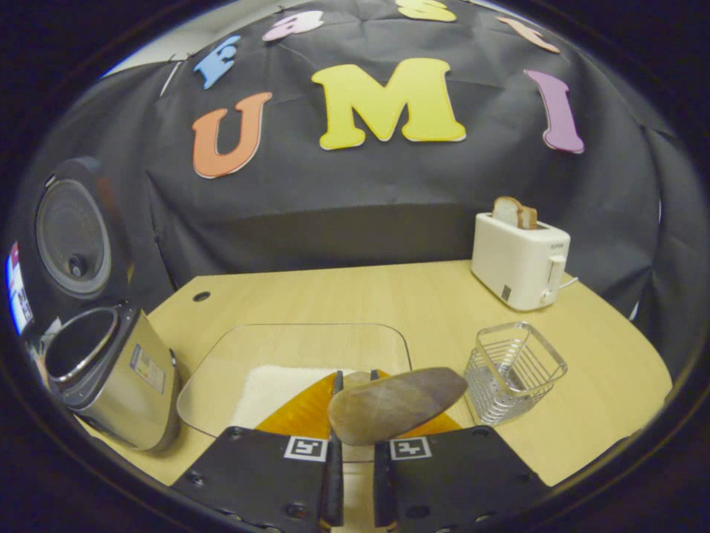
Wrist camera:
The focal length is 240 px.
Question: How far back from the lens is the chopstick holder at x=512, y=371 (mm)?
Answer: Around 246 millimeters.

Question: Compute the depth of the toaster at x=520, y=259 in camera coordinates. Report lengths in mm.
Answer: Somewhere near 356 millimeters.

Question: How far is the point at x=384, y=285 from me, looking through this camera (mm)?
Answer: Somewhere near 545 millimeters.

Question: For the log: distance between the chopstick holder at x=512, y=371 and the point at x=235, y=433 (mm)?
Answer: Somewhere around 328 millimeters.

